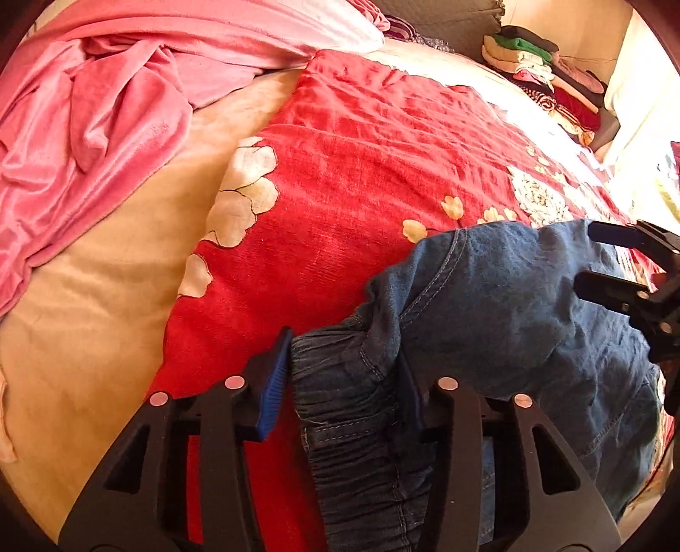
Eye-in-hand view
**Question:** Need to know how much deeper the spot at pixel x=192, y=307 is than the spot at pixel x=502, y=415. Tell me briefly.
**Answer:** Looks like 5.4 centimetres.

**Question:** Need to know how much deeper the spot at pixel x=458, y=210 is than the spot at pixel x=331, y=316. Tell me briefly.
**Answer:** Looks like 4.3 centimetres.

**Question:** Need to know how much deeper the spot at pixel x=294, y=155 is than the spot at pixel x=269, y=472. Tell me briefly.
**Answer:** Looks like 7.3 centimetres.

